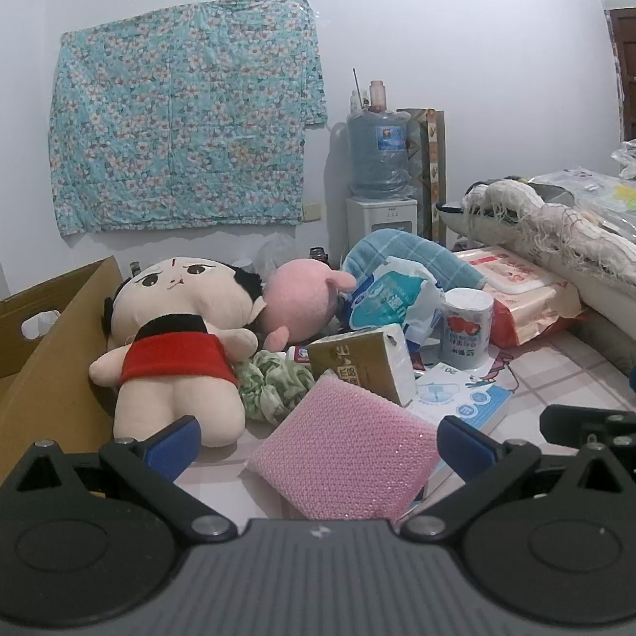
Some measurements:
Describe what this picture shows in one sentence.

A gripper reaches toward a cluttered surface holding plush toys, a pink textured pad, tissue and wipe packs and a cardboard box, with a water dispenser and a hanging cloth in the background.

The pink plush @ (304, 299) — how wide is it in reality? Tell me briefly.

0.075 m, roughly.

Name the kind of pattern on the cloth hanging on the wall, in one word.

Floral

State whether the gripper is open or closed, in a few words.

It is open.

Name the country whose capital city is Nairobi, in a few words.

Kenya

